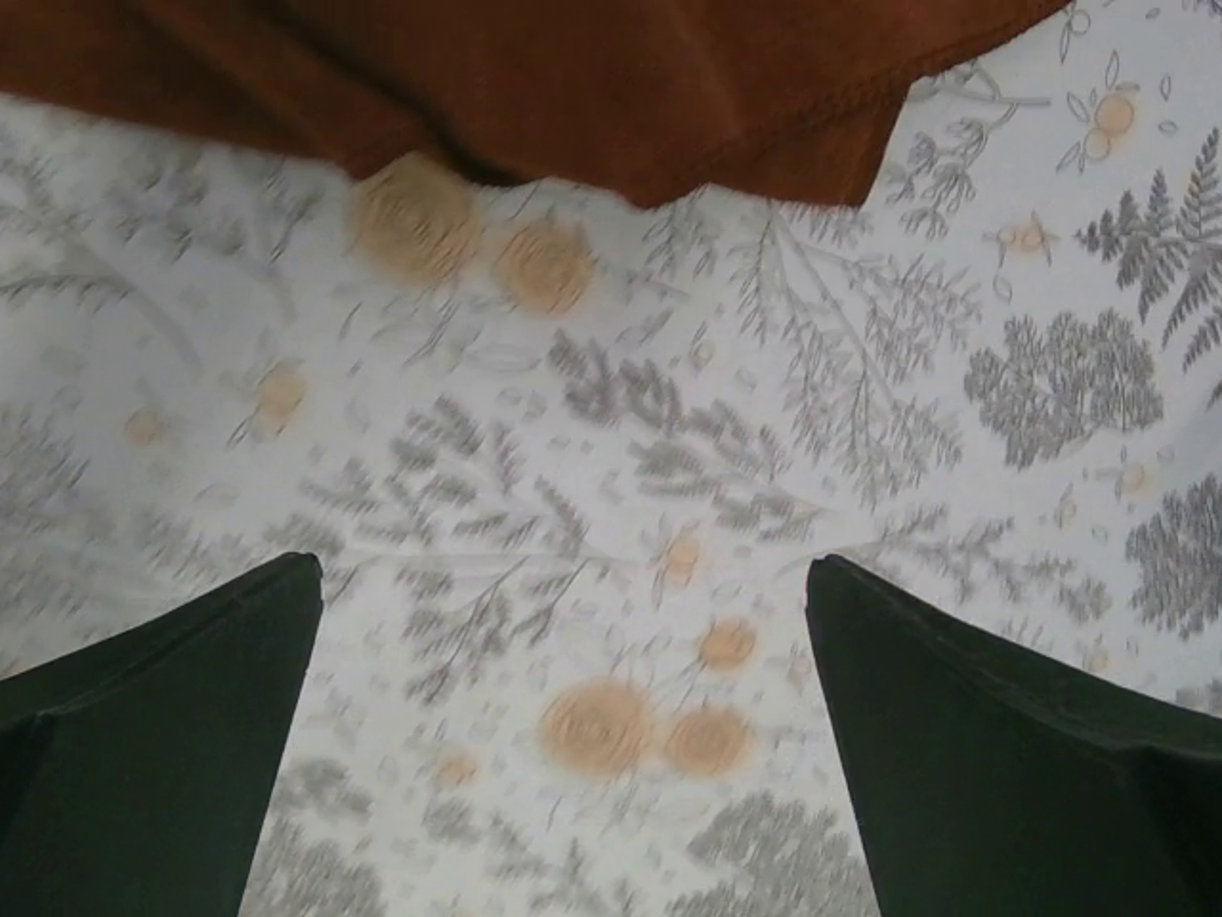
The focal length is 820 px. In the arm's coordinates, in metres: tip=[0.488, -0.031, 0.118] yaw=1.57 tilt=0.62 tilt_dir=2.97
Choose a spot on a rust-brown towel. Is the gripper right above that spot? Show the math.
Rust-brown towel: at (648, 100)
Spot straight below the gripper: (523, 432)
Offset right in the picture ~ 0.033 m
Offset up in the picture ~ 0.095 m
Picture right, in the arm's axes = (cos(yaw), sin(yaw)) = (cos(1.57), sin(1.57)) = (0.001, 1.000)
Picture up, in the arm's axes = (-sin(yaw), cos(yaw)) = (-1.000, 0.001)
Move = offset right * picture right + offset up * picture up = 0.033 * (0.001, 1.000) + 0.095 * (-1.000, 0.001) = (-0.095, 0.033) m
New position = tip + move = (0.488, -0.031) + (-0.095, 0.033) = (0.393, 0.002) m
Distance to move = sqrt((-0.095)**2 + 0.033**2) = 0.101 m
Lined up (within 0.02 m)? 0.101 >= 0.02, so no
